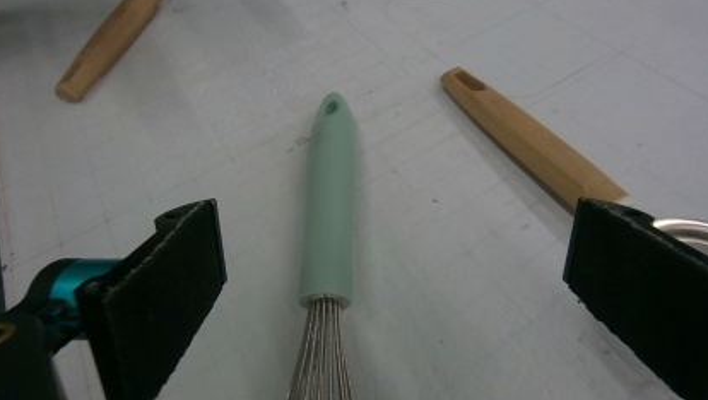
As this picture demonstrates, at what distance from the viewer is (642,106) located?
0.708 ft

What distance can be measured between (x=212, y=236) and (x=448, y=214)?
0.127 metres

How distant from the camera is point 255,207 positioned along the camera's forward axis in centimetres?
18.8

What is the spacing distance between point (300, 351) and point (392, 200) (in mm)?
85

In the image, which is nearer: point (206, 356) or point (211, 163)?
point (206, 356)

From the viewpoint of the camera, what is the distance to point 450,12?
27.4 centimetres

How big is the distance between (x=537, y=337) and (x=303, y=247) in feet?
0.348

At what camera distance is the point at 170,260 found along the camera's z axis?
0.071 metres

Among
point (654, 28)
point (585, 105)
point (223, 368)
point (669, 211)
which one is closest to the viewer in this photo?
point (223, 368)

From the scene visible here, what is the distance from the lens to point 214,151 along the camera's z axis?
0.691ft

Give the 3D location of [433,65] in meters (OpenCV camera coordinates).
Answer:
(0.053, -0.089, 0.245)

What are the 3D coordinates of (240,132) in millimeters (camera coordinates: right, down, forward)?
(-67, -40, 218)

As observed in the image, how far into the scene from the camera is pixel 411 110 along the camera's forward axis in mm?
225

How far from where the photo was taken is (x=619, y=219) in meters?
0.077

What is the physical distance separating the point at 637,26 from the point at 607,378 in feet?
0.783

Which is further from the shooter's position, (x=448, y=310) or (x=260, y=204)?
(x=260, y=204)

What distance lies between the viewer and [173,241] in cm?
7.3

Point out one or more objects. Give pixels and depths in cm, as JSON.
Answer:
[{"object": "whisk", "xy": [329, 216], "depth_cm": 17.4}]
